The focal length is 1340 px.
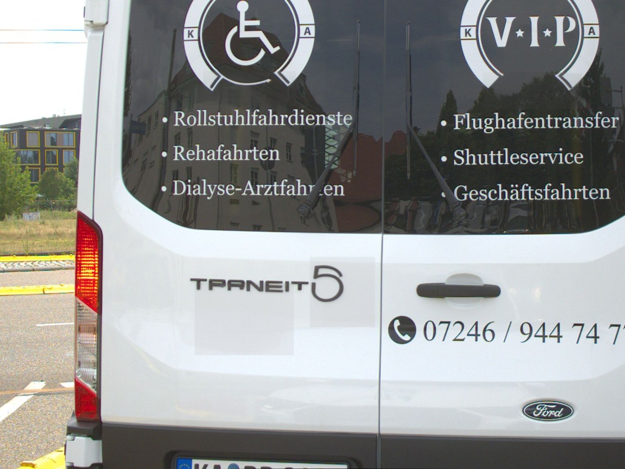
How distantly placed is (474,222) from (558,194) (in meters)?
0.25

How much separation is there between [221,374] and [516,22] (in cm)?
132

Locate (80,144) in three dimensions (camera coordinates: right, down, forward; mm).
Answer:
(-681, -262, 3938)

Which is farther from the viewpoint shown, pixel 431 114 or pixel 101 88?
pixel 101 88

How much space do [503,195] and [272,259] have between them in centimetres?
69

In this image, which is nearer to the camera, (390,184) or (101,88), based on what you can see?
(390,184)

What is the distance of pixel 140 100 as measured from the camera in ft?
13.1

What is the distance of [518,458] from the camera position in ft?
12.3

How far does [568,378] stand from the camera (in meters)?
3.73

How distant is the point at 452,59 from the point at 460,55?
8 cm

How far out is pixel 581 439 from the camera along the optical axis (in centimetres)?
371

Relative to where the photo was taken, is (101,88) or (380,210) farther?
(101,88)

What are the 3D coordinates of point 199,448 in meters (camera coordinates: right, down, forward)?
(-0.32, 0.61, 3.84)

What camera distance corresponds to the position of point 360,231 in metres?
3.74

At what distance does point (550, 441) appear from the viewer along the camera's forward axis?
376 centimetres

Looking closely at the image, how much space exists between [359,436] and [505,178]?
834mm

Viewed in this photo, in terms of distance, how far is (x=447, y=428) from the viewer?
3733mm

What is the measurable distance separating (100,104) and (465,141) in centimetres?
111

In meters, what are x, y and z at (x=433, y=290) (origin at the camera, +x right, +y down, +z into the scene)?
(0.34, 0.16, 3.80)

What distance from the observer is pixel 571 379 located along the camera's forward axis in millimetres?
3765

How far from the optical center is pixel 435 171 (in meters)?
3.63
